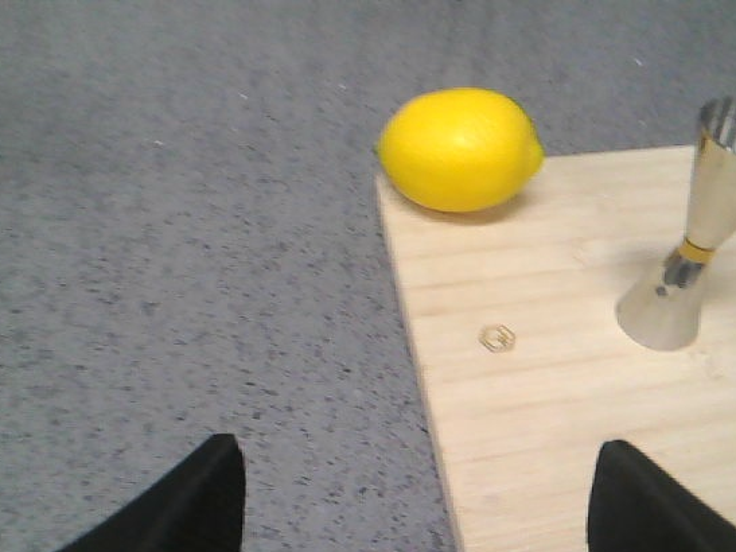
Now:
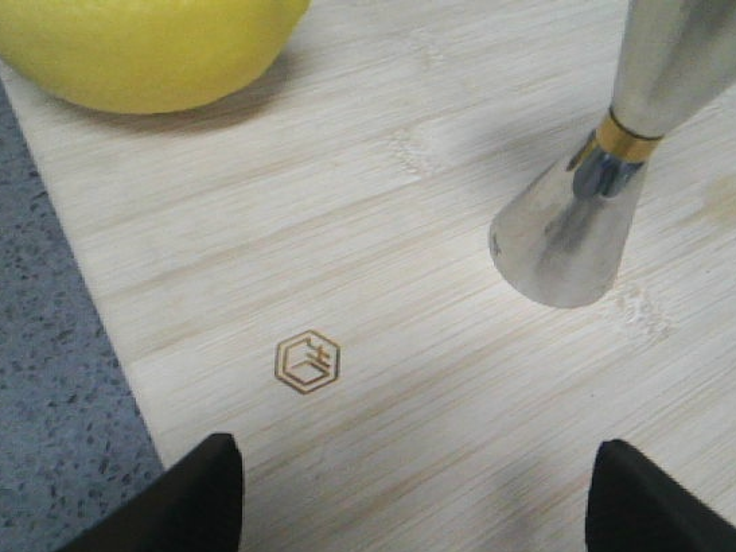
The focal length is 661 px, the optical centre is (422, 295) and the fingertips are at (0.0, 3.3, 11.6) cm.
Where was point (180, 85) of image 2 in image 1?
[465, 198]
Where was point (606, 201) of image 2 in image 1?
[682, 286]
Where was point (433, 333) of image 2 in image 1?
[569, 342]
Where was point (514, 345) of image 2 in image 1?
[616, 359]
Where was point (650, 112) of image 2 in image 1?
[701, 233]
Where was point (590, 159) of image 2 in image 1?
[674, 261]
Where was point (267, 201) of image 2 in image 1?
[494, 262]
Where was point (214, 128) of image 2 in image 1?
[475, 224]
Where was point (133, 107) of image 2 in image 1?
[440, 206]
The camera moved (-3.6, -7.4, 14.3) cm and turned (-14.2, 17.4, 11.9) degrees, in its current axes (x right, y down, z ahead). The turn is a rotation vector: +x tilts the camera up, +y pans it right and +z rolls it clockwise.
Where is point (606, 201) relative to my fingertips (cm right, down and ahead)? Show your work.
Same point in image 1: (682, 286)
Lens distortion: small
With the camera's turn undone = (682, 286) rotated by (14.2, -17.4, -11.9) degrees = (451, 92)
Parallax in x = 451 - 606 = -155 px
Pixels from centre = 451 - 422 = 29 px
Depth = (focal length * move right - pixels from centre * move ahead) / parallax = (661 * (-3.6) - 29 * 14.3) / (-155) = (-2379.6 - 414.7) / (-155) = -2794.3 / (-155) = 18.0 cm
Right of the camera = (x - centre x) * depth / focal length = (606 - 422) * 18.0 / 661 = 5.0 cm
Down from the camera = (y - centre y) * depth / focal length = (201 - 295) * 18.0 / 661 = -2.6 cm
From the fingertips = (right, down, depth) - fingertips = (5.0, -2.6, 18.0) - (0.0, 3.3, 11.6) = (5.0, -5.9, 6.4) cm
If I closed now, would that point be between the fingertips? no
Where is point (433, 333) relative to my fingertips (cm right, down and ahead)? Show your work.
Same point in image 1: (569, 342)
Lens distortion: small
With the camera's turn undone = (569, 342) rotated by (14.2, -17.4, -11.9) degrees = (356, 167)
Parallax in y = 167 - 333 = -166 px
Pixels from centre = 167 - 295 = -128 px
Depth = (focal length * move down - pixels from centre * move ahead) / parallax = (661 * (-7.4) - (-128) * 14.3) / (-166) = (-4891.4 - (-1830.4)) / (-166) = -3061 / (-166) = 18.4 cm
Right of the camera = (x - centre x) * depth / focal length = (433 - 422) * 18.4 / 661 = 0.3 cm
Down from the camera = (y - centre y) * depth / focal length = (333 - 295) * 18.4 / 661 = 1.1 cm
From the fingertips = (right, down, depth) - fingertips = (0.3, 1.1, 18.4) - (0.0, 3.3, 11.6) = (0.3, -2.2, 6.8) cm
If I closed now, would that point be between the fingertips? no
